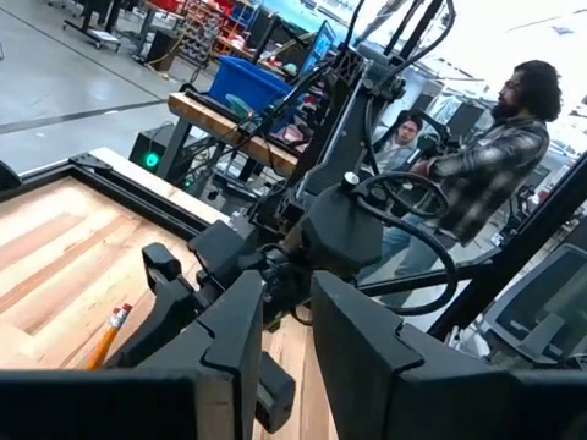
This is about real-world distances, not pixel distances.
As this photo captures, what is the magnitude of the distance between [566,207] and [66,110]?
11.394 ft

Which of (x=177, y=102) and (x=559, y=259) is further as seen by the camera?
(x=559, y=259)

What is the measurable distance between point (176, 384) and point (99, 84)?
15.465 ft

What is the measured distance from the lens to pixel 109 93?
3954 mm

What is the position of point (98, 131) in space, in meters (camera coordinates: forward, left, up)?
(3.061, 1.575, 0.717)

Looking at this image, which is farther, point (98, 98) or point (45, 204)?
point (98, 98)

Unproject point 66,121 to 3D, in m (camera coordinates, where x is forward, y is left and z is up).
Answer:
(2.923, 1.765, 0.767)

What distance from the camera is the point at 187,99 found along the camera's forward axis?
174.0cm

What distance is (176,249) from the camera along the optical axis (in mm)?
667

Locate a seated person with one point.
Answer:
(396, 154)

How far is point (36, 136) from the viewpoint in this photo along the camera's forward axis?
251.0 centimetres

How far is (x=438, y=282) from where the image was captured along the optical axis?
0.69 meters

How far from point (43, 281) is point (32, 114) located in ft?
9.65

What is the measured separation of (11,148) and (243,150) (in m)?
1.60

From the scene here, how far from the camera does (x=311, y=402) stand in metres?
0.53

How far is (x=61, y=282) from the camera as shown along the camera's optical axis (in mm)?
469

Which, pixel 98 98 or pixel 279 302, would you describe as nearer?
pixel 279 302

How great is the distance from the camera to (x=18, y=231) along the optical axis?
1.650 feet
